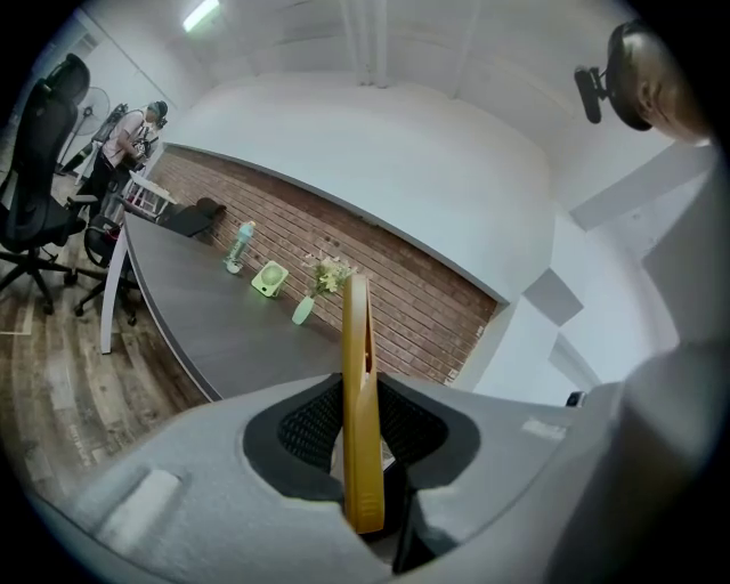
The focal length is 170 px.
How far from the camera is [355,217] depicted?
1.092 m

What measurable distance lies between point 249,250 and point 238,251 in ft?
1.143

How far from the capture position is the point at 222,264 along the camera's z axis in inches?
29.61

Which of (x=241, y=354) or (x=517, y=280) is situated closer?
(x=241, y=354)

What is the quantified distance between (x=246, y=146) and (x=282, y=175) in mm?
667

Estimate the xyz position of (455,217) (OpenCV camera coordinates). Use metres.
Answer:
(0.542, -0.432, 0.903)

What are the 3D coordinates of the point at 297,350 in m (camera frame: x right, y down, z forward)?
(-0.207, 0.189, 0.499)

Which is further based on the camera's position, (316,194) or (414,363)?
(316,194)

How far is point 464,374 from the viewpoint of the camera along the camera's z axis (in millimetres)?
877

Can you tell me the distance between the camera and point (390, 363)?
3.179 feet

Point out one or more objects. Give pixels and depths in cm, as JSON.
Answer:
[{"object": "calculator", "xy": [358, 375], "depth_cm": 9.8}]

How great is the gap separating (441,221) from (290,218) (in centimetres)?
101.3

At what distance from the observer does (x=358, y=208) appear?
95.9 centimetres

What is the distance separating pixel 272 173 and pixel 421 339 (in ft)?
5.329

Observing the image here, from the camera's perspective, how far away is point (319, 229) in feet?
3.613

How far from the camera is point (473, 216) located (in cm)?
89.5

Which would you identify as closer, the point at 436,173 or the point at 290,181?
the point at 436,173

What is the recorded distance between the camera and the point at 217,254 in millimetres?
818
